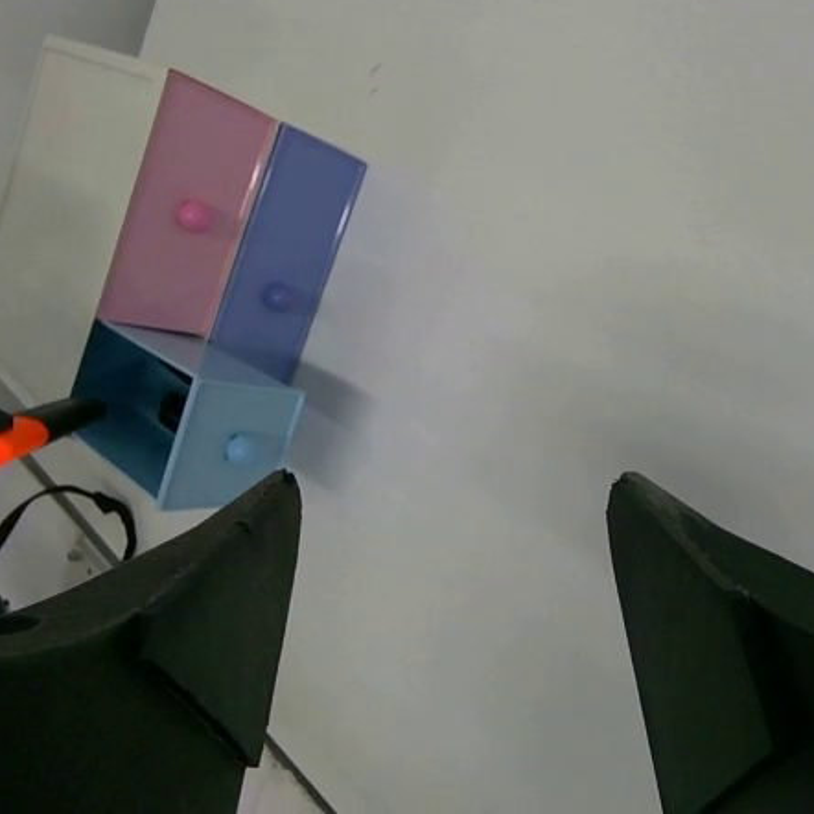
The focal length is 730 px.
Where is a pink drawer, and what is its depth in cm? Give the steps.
Position in the image: (210, 142)
Edge pixels: (155, 326), (224, 96)
Span in pixels = √((224 − 155)² + (326 − 96)²) = 240 px
True span ≈ 14.7 cm
Depth = focal length × true span / span in pixels = 730 × 14.7 / 240 = 44.7 cm
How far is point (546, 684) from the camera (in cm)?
40.6
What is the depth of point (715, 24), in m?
0.386
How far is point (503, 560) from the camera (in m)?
0.429
